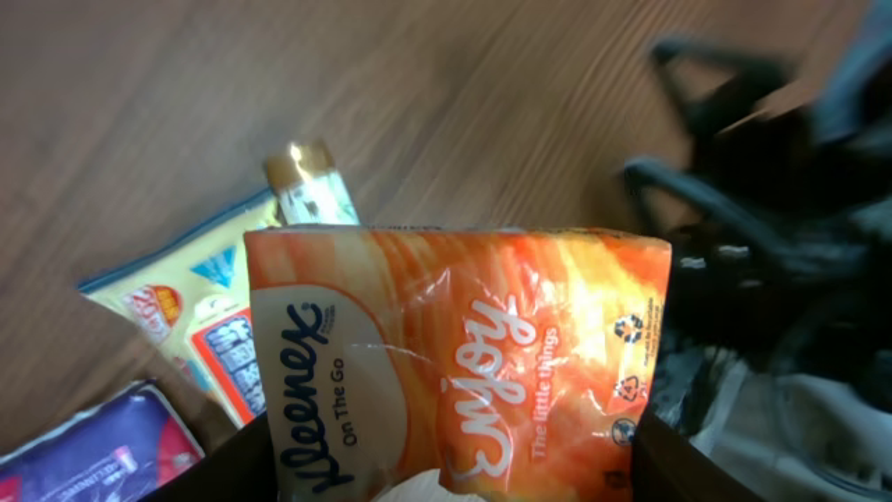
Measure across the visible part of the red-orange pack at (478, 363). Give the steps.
Actual size ~ 5.8 cm
Edges: (259, 363), (654, 363)
Size in pixels = 654 - 259 = 395 px
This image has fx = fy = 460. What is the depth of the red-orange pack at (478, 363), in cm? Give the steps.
Depth = focal length * actual size / size in pixels = 460 * 5.8 / 395 = 6.8 cm
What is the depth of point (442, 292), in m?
0.063
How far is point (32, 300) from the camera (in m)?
0.302
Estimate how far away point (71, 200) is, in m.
0.310
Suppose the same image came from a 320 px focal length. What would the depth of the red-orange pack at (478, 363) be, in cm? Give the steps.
Depth = focal length * actual size / size in pixels = 320 * 5.8 / 395 = 4.7 cm
